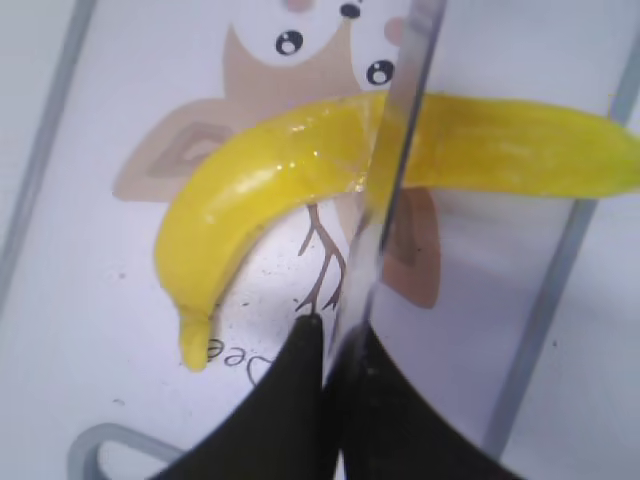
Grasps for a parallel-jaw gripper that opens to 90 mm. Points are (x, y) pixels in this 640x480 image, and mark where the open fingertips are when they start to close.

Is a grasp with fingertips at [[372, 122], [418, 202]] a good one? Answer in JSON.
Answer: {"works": false, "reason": "slips"}

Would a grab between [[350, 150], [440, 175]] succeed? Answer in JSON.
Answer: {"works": true}

